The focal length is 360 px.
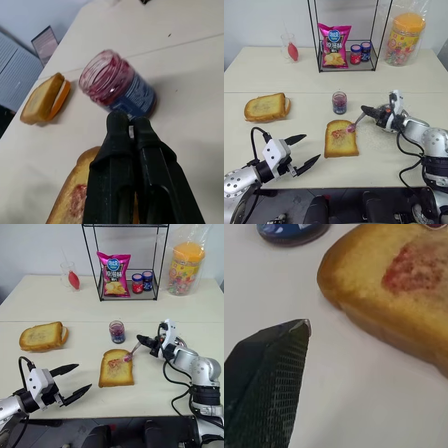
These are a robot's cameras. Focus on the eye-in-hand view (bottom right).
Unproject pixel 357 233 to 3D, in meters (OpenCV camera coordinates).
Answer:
(0.014, -0.068, 0.238)

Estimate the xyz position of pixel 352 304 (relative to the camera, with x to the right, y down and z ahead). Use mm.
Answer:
(9, -17, 197)

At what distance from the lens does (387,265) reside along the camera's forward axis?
0.209 metres

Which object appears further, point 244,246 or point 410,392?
point 244,246

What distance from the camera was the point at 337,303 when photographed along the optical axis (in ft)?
0.687

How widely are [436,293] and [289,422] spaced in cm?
12.1

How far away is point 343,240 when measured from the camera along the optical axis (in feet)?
0.774

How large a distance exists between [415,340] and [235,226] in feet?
0.700

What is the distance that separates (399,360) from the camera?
0.189 m

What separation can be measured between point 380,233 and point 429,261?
1.79 inches

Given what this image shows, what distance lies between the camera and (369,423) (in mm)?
172

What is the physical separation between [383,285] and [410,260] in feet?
0.083

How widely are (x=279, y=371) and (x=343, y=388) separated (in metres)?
0.106

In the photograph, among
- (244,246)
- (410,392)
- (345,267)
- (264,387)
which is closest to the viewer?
(264,387)

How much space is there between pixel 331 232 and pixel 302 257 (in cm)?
3.4

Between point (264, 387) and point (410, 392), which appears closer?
point (264, 387)

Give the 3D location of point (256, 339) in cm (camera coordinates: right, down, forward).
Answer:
(-1.7, 0.1, 8.5)

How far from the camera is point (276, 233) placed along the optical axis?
26.8cm

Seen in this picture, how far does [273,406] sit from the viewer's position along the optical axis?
8.1cm

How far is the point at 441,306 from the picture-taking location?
177mm

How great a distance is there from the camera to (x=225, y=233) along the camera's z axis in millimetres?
313

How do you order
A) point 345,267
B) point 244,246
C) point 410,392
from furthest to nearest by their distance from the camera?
point 244,246 > point 345,267 > point 410,392
